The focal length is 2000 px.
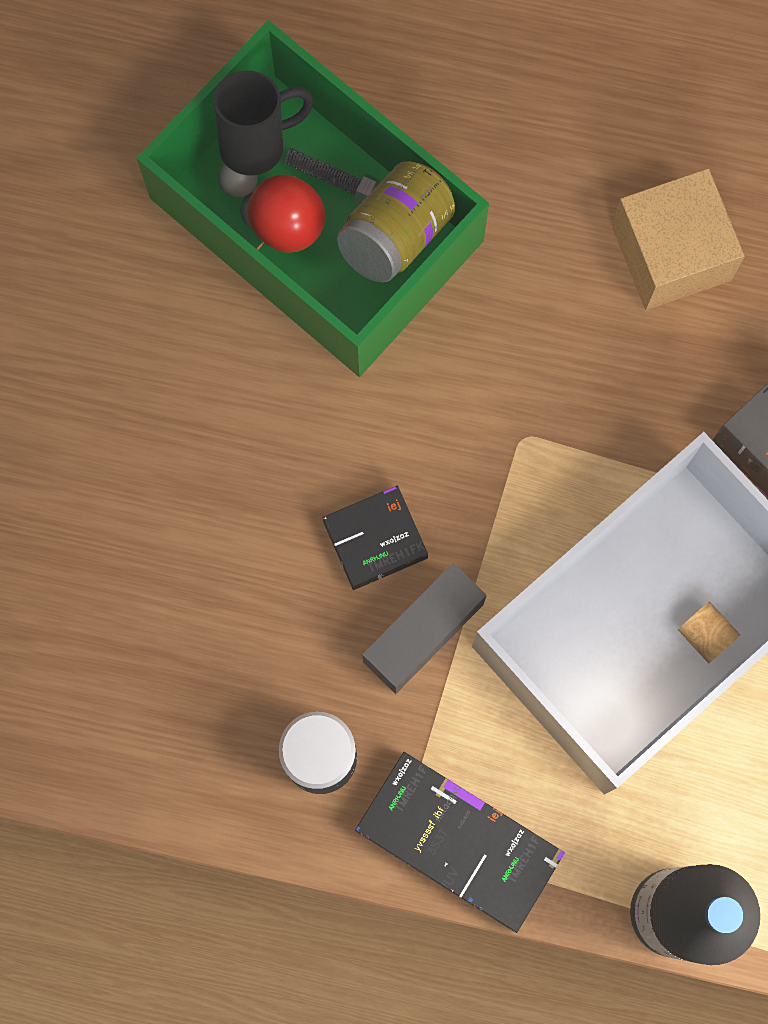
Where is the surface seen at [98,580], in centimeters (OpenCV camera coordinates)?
(-29.5, 7.1, 206.9)

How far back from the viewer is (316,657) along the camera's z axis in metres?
2.053

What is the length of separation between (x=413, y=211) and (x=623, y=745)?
0.578 metres

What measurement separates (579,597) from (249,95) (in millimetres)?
617

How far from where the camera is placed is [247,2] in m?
2.190

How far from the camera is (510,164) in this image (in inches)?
84.81

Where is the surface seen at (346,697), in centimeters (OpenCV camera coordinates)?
(-3.8, 18.9, 204.6)

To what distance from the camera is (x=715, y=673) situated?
2045 mm

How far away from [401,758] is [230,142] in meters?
0.644

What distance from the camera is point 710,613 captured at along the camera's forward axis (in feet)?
6.611

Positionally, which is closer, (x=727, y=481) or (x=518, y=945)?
(x=727, y=481)

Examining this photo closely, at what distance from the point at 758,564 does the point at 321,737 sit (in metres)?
0.495

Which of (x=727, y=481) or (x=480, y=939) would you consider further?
(x=480, y=939)

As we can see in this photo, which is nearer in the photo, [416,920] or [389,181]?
[389,181]

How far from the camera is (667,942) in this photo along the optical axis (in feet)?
5.870

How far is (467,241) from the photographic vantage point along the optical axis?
81.39 inches

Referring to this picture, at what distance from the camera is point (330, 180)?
212.9 cm
